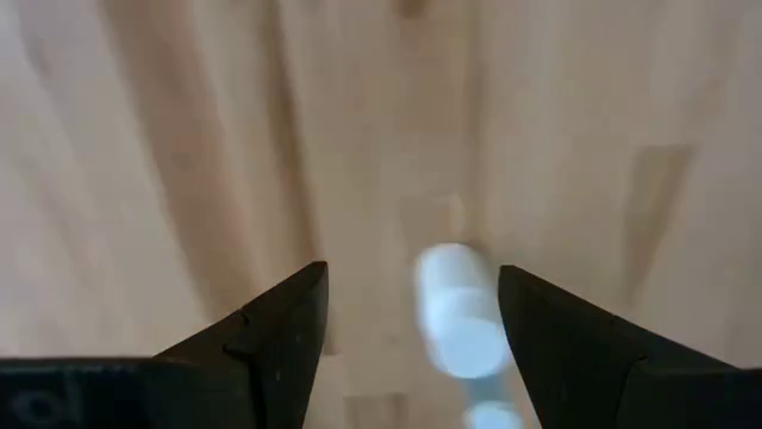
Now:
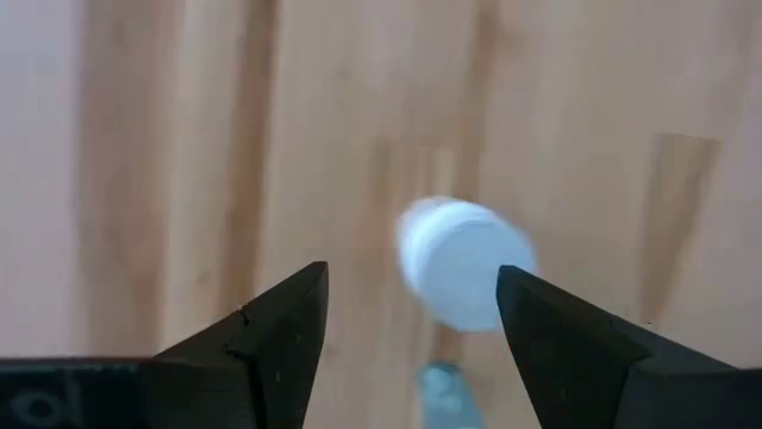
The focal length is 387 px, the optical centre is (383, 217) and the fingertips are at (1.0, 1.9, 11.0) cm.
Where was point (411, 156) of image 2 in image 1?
[426, 211]
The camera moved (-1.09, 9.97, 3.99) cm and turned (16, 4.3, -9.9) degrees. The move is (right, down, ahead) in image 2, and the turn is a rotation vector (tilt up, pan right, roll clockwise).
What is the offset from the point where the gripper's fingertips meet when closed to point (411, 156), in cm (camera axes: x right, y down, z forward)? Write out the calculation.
In image 1: (426, 211)
Lens distortion: small
Corrected for the turn = (426, 211) rotated by (-16, -4.3, 9.9) degrees = (389, 326)
Shift in y = 326 - 156 = 170 px
Pixels from centre = 326 - 217 = 109 px
Depth = (focal length * move down - pixels from centre * move ahead) / shift = (387 * 9.97 - 109 * 3.99) / 170 = (3858.39 - 434.91) / 170 = 3423.48 / 170 = 20.1 cm
Right of the camera = (x - centre x) * depth / focal length = (411 - 383) * 20.1 / 387 = 1.5 cm
Down from the camera = (y - centre y) * depth / focal length = (156 - 217) * 20.1 / 387 = -3.2 cm
Offset = (right, down, depth) - fingertips = (1.5, -3.2, 20.1) - (1.0, 1.9, 11.0) = (0.5, -5.1, 9.1) cm
Would the fingertips close on that exact spot? no
